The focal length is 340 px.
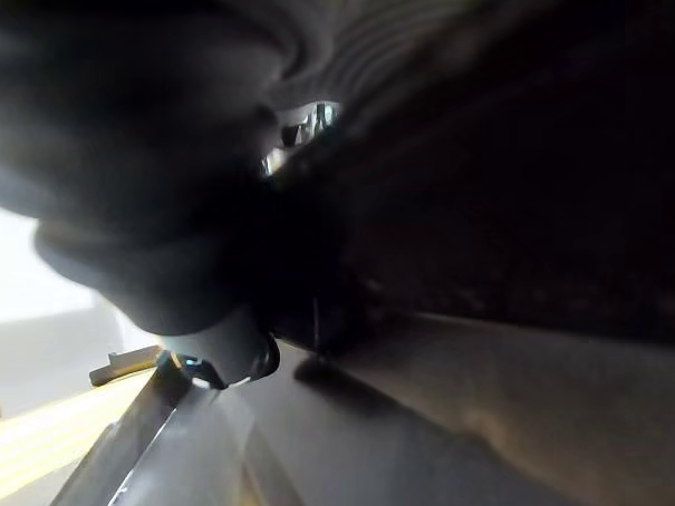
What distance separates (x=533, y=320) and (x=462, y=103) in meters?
0.05

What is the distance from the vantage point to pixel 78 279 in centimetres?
6.2

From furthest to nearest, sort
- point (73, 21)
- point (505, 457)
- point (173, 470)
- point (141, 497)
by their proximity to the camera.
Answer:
point (173, 470) → point (141, 497) → point (505, 457) → point (73, 21)

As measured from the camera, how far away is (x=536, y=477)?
6.0 centimetres

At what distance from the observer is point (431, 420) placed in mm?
79

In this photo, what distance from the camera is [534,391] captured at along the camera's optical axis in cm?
7.0

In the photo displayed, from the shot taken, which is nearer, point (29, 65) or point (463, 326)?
point (29, 65)

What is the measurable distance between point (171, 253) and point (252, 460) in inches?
2.77

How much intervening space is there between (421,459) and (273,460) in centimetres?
4.5

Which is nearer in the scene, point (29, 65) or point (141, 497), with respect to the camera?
point (29, 65)

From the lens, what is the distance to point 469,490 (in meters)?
0.06

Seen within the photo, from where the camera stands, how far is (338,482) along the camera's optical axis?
7.9cm

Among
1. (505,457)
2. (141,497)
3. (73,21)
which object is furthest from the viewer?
(141,497)

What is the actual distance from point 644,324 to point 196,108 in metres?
0.09

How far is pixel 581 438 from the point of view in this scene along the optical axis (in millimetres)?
61

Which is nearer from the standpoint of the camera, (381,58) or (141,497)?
(381,58)

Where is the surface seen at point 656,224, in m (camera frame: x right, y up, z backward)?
(0.065, 0.006, -0.070)

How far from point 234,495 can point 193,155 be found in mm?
91

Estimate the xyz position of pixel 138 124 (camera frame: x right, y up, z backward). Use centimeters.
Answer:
(-2.9, 1.8, -4.8)

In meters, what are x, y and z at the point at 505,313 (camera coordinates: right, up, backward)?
(0.043, -0.016, -0.087)

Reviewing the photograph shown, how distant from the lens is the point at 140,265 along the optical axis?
62 millimetres

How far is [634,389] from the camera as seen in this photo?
0.06 m

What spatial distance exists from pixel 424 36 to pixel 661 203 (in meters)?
0.06
